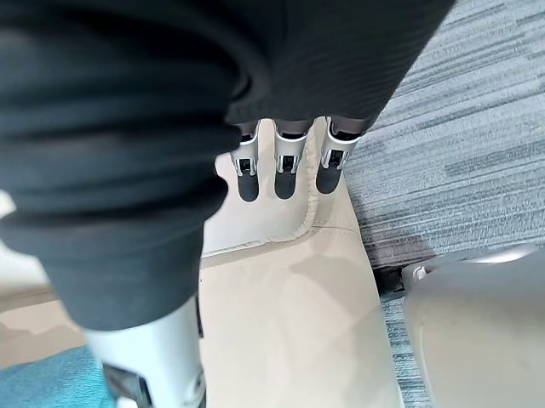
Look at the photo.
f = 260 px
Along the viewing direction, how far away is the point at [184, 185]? approximately 0.061m
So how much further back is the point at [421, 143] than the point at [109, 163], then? approximately 0.519m
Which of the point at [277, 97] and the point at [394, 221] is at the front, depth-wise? the point at [277, 97]
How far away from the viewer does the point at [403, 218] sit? approximately 0.556m
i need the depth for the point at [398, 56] approximately 0.066m
